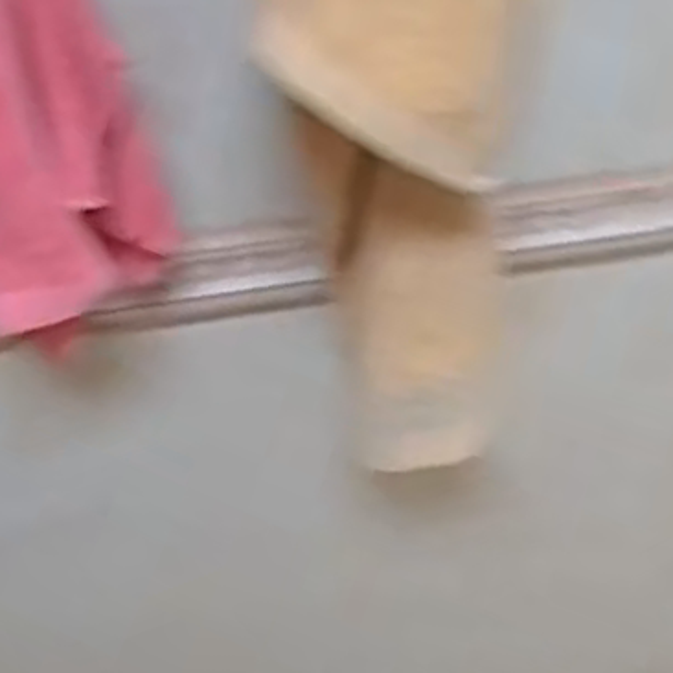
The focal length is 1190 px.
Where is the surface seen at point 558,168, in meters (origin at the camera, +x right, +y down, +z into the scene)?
(0.131, -0.100, 0.721)

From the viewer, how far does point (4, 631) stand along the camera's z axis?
3.736 feet

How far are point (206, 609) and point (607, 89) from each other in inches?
27.19

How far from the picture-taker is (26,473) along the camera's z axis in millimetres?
962

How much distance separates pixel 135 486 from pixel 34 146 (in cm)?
51.4

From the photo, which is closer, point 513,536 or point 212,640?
point 513,536

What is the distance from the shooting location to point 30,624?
45.07 inches

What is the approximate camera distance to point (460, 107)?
54.1 centimetres

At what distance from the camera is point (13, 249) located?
58.0cm

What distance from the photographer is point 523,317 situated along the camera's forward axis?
830mm

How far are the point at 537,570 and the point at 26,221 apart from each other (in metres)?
0.711

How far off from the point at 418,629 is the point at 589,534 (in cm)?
18.6

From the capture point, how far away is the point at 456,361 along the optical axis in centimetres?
70.6

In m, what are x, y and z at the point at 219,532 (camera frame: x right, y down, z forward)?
(-0.108, 0.181, 1.092)

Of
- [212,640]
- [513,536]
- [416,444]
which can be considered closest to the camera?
[416,444]

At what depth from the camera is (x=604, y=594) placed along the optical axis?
1205 millimetres

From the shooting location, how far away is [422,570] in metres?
1.074

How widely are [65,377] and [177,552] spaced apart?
342 mm

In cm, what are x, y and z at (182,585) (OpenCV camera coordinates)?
(-15.0, 24.2, 115.0)

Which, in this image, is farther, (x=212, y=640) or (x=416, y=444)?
(x=212, y=640)

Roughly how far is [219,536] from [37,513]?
6.76 inches

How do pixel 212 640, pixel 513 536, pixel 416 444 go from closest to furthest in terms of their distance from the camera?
pixel 416 444
pixel 513 536
pixel 212 640
